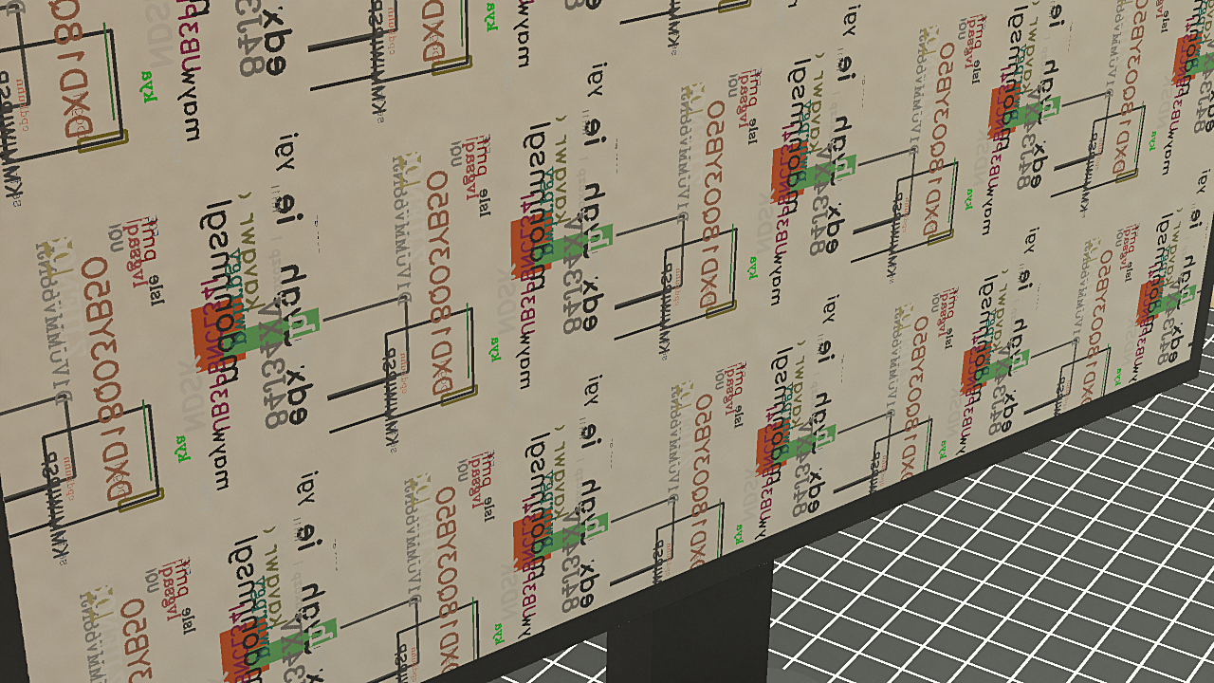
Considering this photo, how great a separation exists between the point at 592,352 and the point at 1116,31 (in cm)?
23.7

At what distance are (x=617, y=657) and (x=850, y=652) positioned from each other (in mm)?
206

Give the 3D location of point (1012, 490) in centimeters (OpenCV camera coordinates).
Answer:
(20.5, 7.6, 98.9)

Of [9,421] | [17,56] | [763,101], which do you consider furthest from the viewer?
[763,101]

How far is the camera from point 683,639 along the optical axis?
67.6 cm

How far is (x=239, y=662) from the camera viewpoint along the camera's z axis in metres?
0.544

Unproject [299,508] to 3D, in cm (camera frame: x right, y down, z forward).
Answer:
(-8.5, 4.6, 53.7)

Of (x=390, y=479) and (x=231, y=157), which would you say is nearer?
(x=231, y=157)

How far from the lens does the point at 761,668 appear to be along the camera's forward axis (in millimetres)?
709

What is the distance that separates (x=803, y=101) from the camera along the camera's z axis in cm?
60.1

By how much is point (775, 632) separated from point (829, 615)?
29mm

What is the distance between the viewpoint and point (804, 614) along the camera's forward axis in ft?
2.913

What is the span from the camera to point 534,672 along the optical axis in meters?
0.845

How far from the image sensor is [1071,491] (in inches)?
38.95

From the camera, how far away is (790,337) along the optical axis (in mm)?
637

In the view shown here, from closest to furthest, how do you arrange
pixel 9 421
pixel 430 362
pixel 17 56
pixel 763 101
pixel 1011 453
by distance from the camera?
pixel 17 56
pixel 9 421
pixel 430 362
pixel 763 101
pixel 1011 453

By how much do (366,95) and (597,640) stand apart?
419mm

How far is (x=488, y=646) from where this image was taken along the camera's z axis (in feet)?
1.978

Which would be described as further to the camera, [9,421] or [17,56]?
[9,421]

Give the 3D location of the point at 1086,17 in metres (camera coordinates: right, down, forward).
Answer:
(0.165, -0.111, 0.671)

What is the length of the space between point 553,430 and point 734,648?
0.492 feet

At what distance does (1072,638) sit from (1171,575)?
7.9 cm
